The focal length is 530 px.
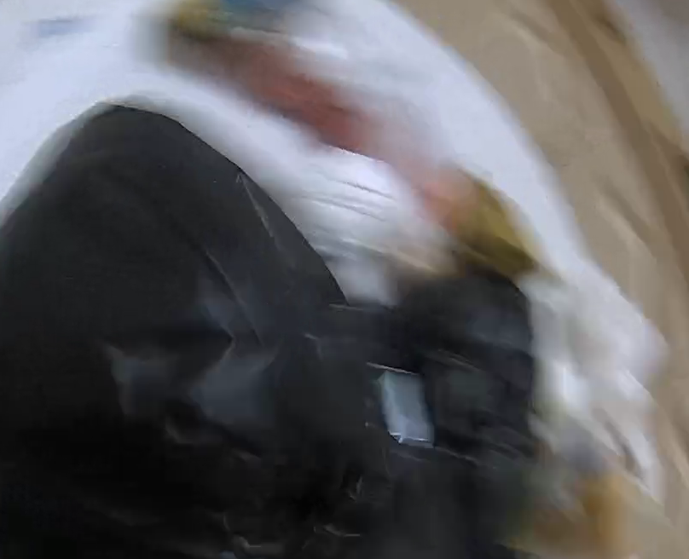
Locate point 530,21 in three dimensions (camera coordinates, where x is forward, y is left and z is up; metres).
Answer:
(0.826, -0.337, 0.452)

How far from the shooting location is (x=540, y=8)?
809 millimetres

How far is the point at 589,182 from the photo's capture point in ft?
2.585

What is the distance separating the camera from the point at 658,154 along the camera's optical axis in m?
0.700

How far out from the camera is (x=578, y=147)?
0.796 m

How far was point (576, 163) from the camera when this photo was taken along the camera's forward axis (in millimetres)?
801

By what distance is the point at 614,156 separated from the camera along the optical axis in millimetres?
753

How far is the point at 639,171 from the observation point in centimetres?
72.3

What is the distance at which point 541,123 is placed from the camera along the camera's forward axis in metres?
0.839

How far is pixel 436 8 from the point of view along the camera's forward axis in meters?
0.965

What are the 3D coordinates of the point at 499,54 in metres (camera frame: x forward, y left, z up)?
(0.880, -0.285, 0.402)

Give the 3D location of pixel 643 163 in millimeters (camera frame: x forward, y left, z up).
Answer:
(718, -457, 188)
